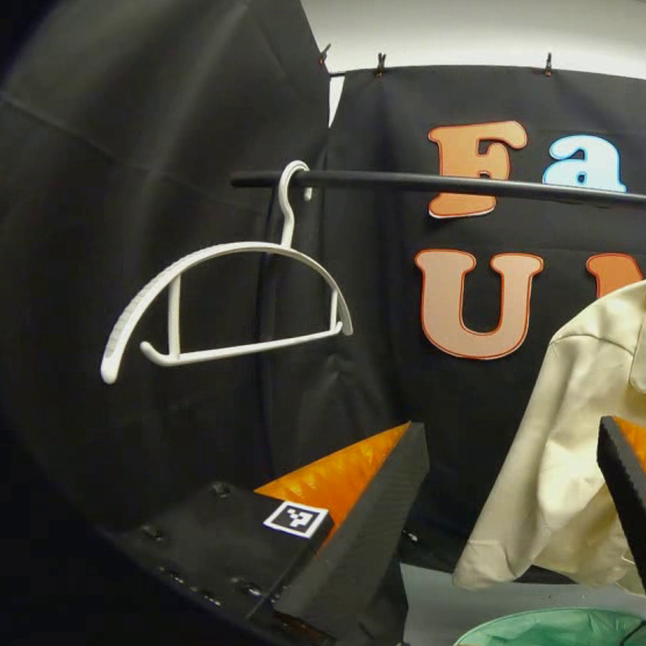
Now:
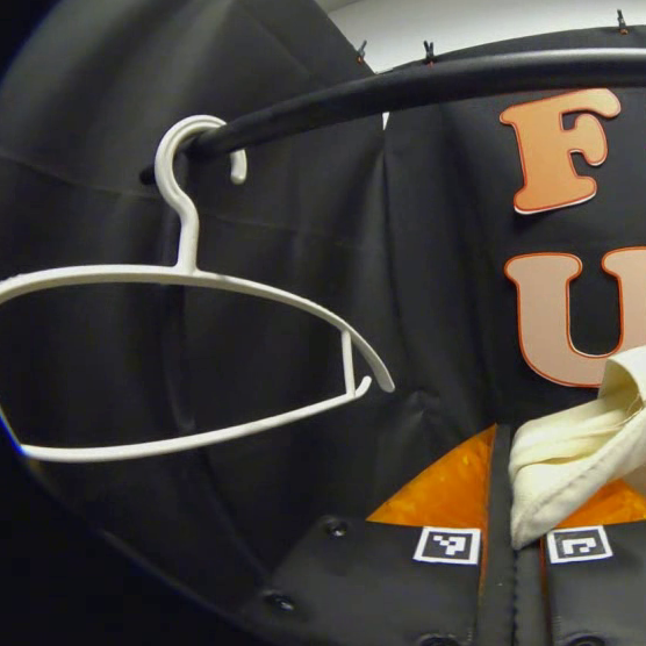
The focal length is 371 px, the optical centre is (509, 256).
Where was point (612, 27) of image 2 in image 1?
[540, 68]
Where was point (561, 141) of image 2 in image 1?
[475, 162]
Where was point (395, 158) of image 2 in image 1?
[335, 155]
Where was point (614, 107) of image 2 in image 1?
[521, 140]
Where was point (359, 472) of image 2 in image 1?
[289, 418]
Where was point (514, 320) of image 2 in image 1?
[418, 300]
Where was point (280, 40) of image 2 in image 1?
[272, 47]
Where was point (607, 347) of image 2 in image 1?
[489, 328]
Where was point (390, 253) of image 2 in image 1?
[323, 238]
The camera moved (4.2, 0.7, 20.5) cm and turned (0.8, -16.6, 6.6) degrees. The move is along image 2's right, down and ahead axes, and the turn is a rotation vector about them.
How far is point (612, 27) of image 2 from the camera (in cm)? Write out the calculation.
In image 1: (540, 68)
Lens distortion: too large to triangulate
Depth by eye ≈ 82.7 cm
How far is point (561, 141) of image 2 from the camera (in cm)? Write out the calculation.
In image 1: (475, 162)
Lens distortion: too large to triangulate
Depth by eye ≈ 76.3 cm
